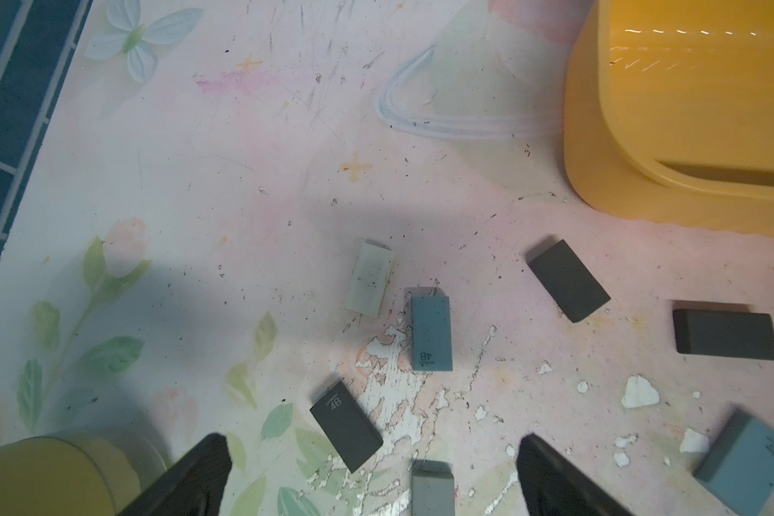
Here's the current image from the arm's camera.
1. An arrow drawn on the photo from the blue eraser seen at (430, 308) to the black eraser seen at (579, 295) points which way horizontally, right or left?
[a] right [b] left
[a] right
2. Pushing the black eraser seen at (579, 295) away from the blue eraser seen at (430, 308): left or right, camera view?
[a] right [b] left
[a] right
